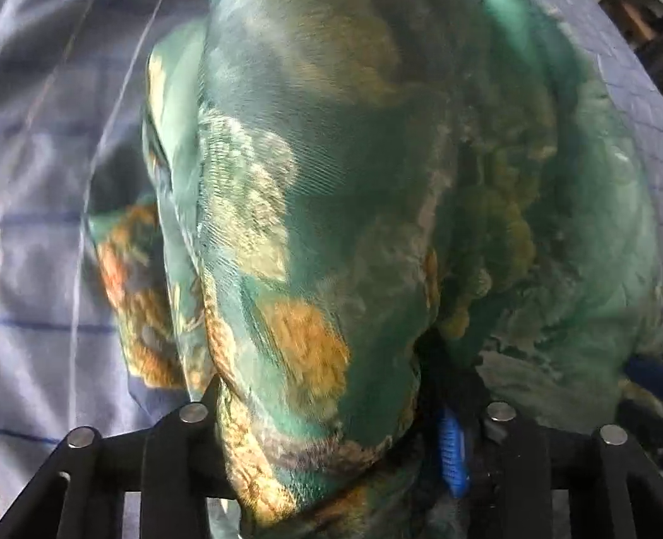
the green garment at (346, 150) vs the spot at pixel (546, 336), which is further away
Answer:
The spot at pixel (546, 336).
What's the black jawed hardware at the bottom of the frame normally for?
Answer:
gripping and holding objects
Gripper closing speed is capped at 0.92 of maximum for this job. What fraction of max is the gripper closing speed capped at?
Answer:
0.92 of maximum
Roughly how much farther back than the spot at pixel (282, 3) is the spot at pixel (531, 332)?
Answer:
3.9in.
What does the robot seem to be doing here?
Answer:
It seems to be picking up or handling a piece of patterned green fabric.
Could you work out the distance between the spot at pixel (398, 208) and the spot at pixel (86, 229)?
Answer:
5.9in.
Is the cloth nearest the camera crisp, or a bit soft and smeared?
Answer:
a bit soft and smeared
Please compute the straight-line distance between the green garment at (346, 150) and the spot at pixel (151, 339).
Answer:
4.1in.
